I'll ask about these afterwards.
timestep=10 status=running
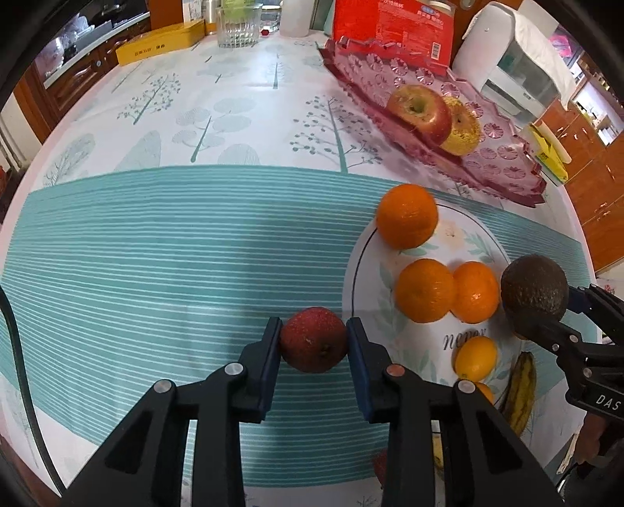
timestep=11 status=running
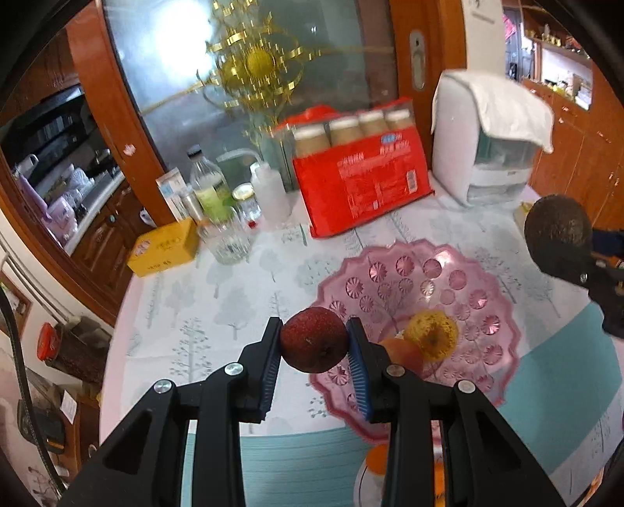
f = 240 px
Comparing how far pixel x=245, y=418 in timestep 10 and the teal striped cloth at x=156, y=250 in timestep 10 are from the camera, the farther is the teal striped cloth at x=156, y=250 in timestep 10.
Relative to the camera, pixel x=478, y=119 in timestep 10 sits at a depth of 8.8 inches.
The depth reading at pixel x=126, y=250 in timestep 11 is 47.4 inches.
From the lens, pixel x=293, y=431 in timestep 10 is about 4.6 inches away.
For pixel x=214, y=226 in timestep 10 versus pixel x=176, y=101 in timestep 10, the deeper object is pixel x=176, y=101 in timestep 10.
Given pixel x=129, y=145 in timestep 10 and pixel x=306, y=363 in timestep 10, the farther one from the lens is pixel x=129, y=145 in timestep 10.
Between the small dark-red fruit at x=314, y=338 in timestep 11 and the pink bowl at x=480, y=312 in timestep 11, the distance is 11.4 inches.
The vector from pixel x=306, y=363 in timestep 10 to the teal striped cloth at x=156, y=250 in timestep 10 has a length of 4.8 inches.
